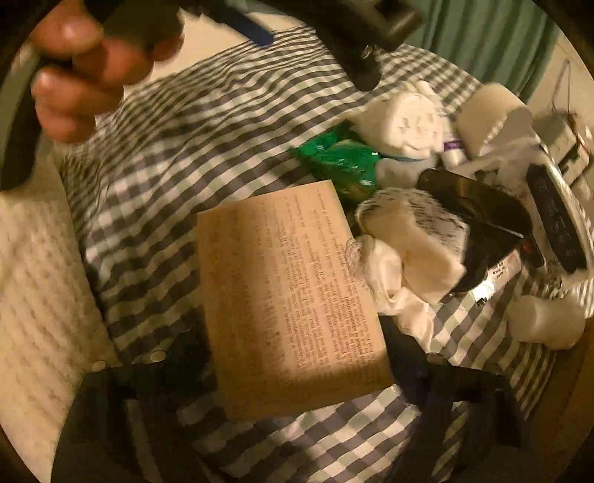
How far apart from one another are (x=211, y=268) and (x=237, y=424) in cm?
8.0

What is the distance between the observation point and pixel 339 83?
183 millimetres

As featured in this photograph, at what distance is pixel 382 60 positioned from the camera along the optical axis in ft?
0.645

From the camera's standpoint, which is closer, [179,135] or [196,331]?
[196,331]

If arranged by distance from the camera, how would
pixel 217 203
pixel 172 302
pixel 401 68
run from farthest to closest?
pixel 401 68, pixel 217 203, pixel 172 302

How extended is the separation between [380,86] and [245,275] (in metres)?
0.229

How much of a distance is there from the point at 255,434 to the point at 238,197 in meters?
0.135

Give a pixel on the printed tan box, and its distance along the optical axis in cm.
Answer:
(293, 294), 8.8 cm

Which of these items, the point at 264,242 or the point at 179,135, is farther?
the point at 179,135

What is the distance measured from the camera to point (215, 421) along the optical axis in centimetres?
8.7

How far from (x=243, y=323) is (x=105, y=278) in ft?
0.344

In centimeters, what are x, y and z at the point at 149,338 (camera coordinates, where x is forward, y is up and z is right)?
(10.0, -4.9, -8.1)

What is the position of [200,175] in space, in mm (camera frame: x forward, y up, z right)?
(142, 50, -66)

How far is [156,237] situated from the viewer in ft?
0.418

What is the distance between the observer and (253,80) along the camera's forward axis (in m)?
0.187

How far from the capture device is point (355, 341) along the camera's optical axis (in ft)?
0.264

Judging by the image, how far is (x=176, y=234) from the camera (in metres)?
0.128

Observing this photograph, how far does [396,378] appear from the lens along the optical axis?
0.073m
